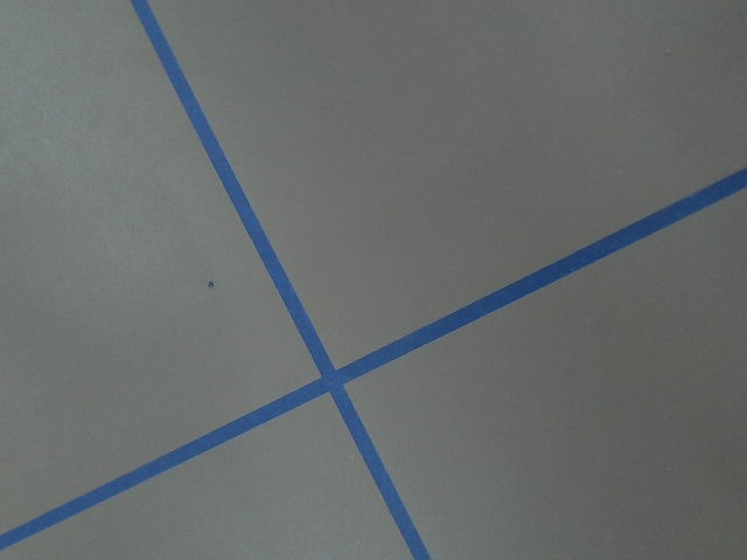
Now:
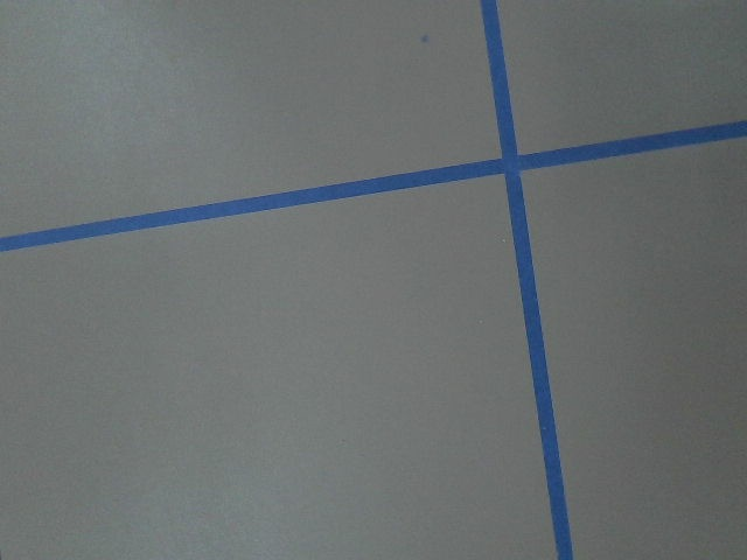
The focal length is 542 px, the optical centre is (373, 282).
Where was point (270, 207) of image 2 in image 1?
[129, 486]
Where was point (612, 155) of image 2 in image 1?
[424, 342]
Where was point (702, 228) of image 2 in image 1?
[539, 388]
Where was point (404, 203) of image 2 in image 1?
[247, 447]
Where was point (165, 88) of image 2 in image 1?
[1, 403]
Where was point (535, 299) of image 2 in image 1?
[402, 505]
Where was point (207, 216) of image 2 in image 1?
[78, 510]
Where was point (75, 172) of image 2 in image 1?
out of view
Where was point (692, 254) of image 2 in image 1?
[540, 417]
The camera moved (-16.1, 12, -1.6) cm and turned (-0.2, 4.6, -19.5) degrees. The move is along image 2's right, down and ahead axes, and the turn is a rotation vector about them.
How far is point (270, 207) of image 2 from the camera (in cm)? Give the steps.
Same point in image 1: (129, 486)
Lens distortion: small
Without the rotation = (129, 486) rotated by (0.2, -4.6, 19.5) degrees = (18, 388)
Parallax in x = 18 - 270 = -252 px
Pixels from centre = 18 - 373 = -355 px
Depth = (focal length · move right - pixels from centre · move ahead) / parallax = (542 · (-16.1) - (-355) · (-1.6)) / (-252) = (-8726.2 - 568) / (-252) = -9294.2 / (-252) = 36.9 cm
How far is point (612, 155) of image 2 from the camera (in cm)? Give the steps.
Same point in image 1: (424, 342)
Lens distortion: small
Without the rotation = (424, 342) rotated by (0.2, -4.6, 19.5) degrees = (359, 346)
Parallax in x = 359 - 612 = -253 px
Pixels from centre = 359 - 373 = -14 px
Depth = (focal length · move right - pixels from centre · move ahead) / parallax = (542 · (-16.1) - (-14) · (-1.6)) / (-253) = (-8726.2 - 22.4) / (-253) = -8748.6 / (-253) = 34.6 cm
